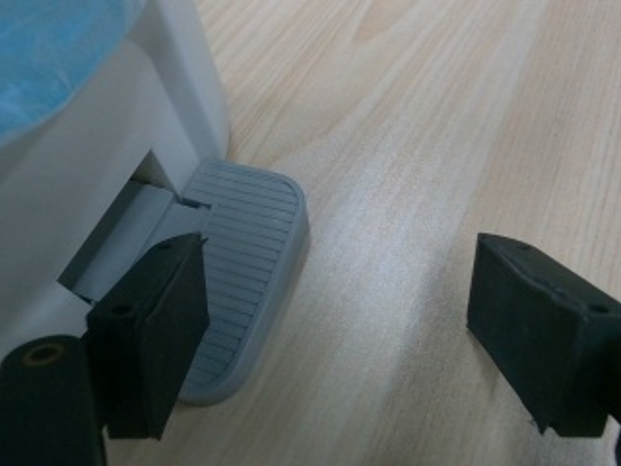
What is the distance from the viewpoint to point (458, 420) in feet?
0.315

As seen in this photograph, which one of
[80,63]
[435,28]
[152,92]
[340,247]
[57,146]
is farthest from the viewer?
[435,28]

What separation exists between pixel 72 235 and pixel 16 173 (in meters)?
0.021

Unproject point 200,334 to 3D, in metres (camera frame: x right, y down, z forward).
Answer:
(-0.025, 0.024, 0.097)

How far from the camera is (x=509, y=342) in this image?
0.076m

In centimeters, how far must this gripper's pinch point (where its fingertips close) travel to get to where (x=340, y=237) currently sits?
1.5

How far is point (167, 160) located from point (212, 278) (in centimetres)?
3.5

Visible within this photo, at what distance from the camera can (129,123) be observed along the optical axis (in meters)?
0.097

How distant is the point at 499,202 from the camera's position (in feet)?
0.412

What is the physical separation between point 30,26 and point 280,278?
7.8 cm

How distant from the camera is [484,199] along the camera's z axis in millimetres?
127

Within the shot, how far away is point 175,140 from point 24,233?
49 millimetres

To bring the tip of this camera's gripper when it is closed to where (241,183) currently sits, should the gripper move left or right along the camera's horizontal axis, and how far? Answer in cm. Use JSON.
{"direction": "left", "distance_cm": 2.9}

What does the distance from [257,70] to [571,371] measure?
15.9 cm

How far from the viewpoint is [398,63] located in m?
0.167

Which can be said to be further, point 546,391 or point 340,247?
point 340,247

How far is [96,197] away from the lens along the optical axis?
9.3 cm

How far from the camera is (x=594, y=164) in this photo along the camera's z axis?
0.128 metres

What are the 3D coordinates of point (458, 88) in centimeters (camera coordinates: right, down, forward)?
(5.5, -5.3, 15.5)

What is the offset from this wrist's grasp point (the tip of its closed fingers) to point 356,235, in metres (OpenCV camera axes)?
(0.005, -0.007, 0.013)

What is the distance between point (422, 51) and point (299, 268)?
0.350 feet

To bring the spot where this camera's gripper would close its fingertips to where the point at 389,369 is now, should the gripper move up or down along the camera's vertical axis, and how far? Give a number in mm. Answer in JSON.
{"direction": "down", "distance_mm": 26}

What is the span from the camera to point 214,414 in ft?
0.342

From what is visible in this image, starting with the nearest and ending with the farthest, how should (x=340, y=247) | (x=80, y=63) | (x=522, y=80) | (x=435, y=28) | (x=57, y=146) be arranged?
(x=80, y=63) < (x=57, y=146) < (x=340, y=247) < (x=522, y=80) < (x=435, y=28)

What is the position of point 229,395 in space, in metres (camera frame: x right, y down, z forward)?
(-0.020, 0.041, 0.105)

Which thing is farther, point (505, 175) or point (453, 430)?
point (505, 175)

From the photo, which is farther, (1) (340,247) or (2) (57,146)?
(1) (340,247)
